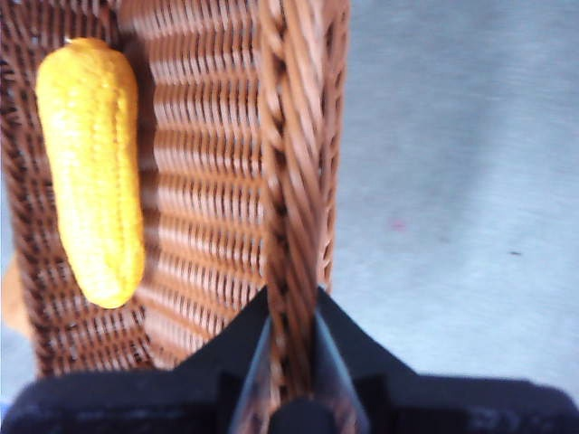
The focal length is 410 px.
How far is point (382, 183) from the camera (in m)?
0.326
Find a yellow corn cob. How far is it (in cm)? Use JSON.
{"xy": [85, 83], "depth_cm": 19.4}
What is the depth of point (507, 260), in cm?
31.6
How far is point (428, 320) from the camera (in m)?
0.330
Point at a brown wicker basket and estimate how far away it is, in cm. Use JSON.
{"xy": [240, 77], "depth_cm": 17.5}
